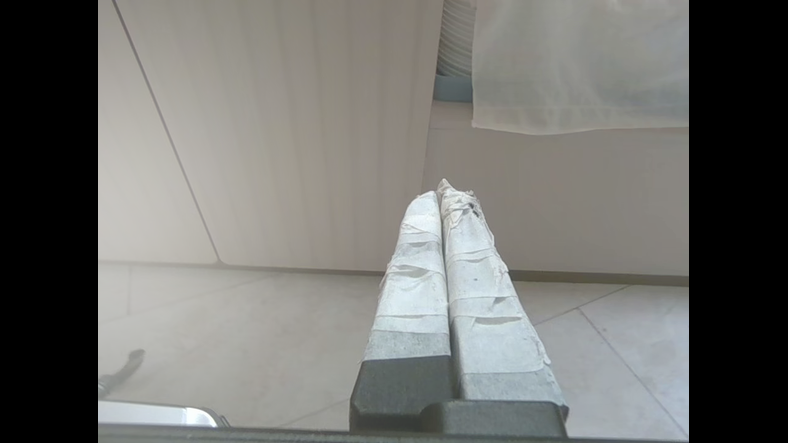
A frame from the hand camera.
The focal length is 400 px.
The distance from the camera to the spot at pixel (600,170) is 0.69 meters.
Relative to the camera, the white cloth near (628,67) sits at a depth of 0.61 meters.
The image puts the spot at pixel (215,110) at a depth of 0.61 meters.
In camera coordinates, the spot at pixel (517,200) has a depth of 0.74 meters.
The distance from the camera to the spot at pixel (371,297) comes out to 0.89 meters.
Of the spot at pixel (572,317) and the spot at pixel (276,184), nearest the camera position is the spot at pixel (276,184).
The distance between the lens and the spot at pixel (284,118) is 0.62 meters.
